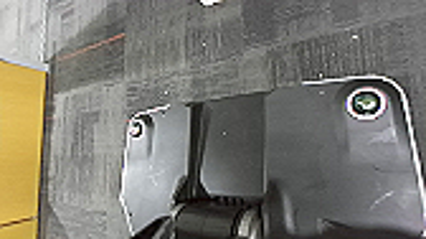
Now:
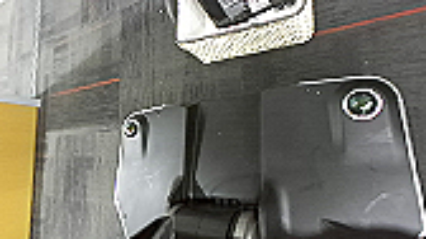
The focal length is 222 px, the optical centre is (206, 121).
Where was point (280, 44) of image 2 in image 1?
out of view
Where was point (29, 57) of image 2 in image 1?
[37, 26]
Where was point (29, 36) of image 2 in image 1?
[37, 8]
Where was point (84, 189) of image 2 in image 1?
[92, 142]
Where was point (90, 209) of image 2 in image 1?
[96, 160]
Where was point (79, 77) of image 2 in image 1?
[86, 38]
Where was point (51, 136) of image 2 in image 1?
[59, 97]
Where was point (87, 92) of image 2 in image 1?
[94, 51]
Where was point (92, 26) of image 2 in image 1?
out of view
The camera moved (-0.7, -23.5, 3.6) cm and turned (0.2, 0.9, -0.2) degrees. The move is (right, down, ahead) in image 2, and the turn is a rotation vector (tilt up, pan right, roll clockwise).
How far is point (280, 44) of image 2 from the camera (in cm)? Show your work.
In image 1: out of view, so can't triangulate
Estimated depth ≈ 68.8 cm
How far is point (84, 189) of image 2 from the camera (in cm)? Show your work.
In image 1: (92, 142)
Lens distortion: small
Without the rotation = (92, 142) rotated by (-0.2, -0.9, 0.2) degrees = (87, 143)
Shift in y = 143 - 189 = -46 px
Pixels from centre = 143 - 121 = 22 px
Depth = (focal length · move down - pixels from centre · move ahead) / shift = (222 · (-23.5) - 22 · 3.6) / (-46) = (-5217 - 79.2) / (-46) = -5296.2 / (-46) = 115.1 cm
